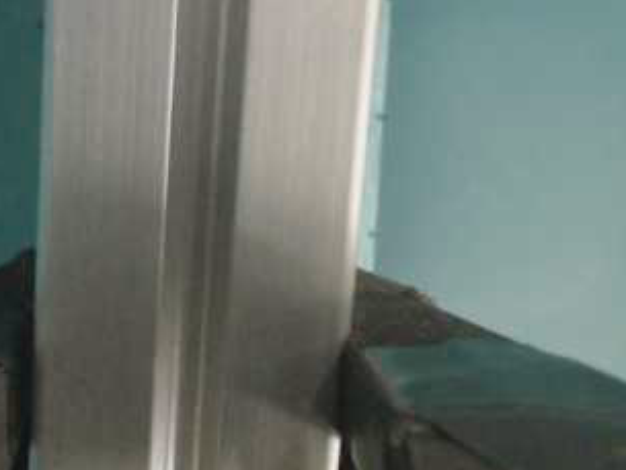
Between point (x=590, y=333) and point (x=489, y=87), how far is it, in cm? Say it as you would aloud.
four centimetres
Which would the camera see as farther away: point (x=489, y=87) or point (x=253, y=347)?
point (x=489, y=87)
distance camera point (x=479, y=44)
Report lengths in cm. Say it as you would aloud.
twenty-one centimetres
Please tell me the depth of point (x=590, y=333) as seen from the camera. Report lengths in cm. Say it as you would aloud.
twenty-two centimetres
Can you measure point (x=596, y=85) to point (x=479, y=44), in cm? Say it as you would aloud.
two centimetres
